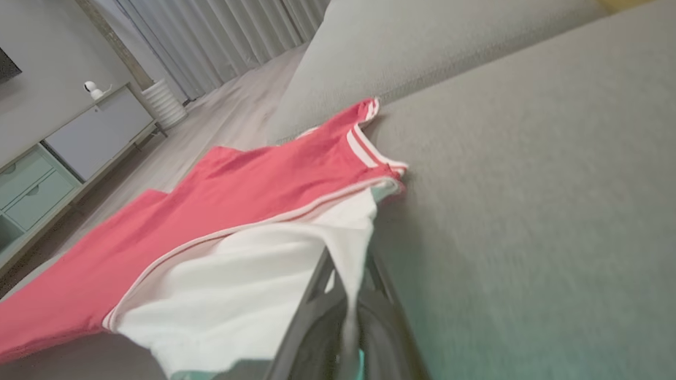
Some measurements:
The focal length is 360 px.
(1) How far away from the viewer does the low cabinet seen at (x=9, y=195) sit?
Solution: 180.7 cm, roughly.
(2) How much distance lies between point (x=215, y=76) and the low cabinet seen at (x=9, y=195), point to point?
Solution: Just about 238.9 cm.
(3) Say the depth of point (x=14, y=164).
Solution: Looks like 187.2 cm.
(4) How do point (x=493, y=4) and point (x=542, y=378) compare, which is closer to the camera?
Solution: Closer: point (x=542, y=378)
